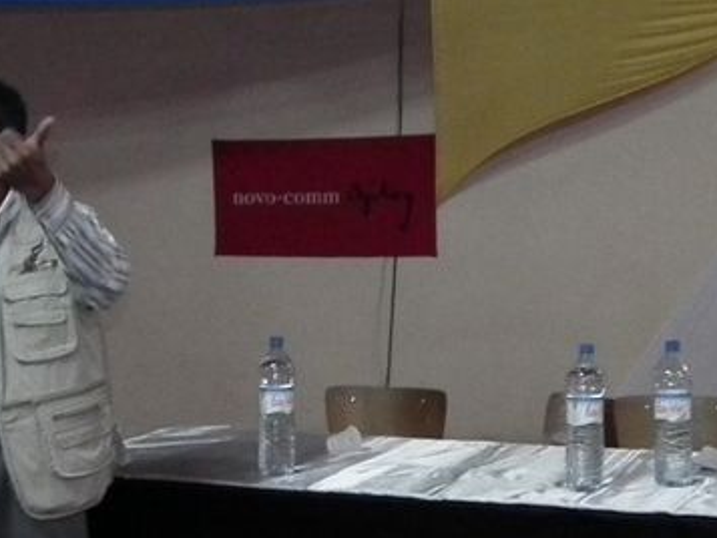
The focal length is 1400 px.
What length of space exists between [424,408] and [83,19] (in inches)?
100

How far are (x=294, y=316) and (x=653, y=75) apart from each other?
7.67ft

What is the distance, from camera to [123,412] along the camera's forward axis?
563 cm

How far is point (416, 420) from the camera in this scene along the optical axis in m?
3.78

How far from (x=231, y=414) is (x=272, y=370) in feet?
8.70

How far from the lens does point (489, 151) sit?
126 inches

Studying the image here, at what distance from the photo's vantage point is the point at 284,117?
5.20 m

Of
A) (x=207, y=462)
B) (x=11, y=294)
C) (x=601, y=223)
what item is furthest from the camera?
(x=601, y=223)

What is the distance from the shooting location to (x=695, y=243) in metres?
4.60

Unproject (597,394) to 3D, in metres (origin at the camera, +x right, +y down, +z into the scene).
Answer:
(0.44, 0.23, 2.56)

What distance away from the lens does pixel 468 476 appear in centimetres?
264

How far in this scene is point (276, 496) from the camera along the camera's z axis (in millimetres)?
2558

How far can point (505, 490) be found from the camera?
2505 mm

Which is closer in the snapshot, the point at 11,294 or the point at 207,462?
the point at 11,294

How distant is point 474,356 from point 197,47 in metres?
1.58

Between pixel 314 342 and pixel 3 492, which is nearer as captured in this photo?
pixel 3 492

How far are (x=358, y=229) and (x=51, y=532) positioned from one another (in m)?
2.95

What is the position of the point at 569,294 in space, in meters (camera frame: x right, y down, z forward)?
(0.73, 0.09, 4.81)

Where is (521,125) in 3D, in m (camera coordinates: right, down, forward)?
(0.37, -0.33, 3.19)

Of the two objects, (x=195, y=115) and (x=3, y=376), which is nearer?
(x=3, y=376)

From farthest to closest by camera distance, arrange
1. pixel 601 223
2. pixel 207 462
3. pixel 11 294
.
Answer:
pixel 601 223
pixel 207 462
pixel 11 294

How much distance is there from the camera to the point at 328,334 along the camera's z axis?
17.1 feet

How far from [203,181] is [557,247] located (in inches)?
55.4
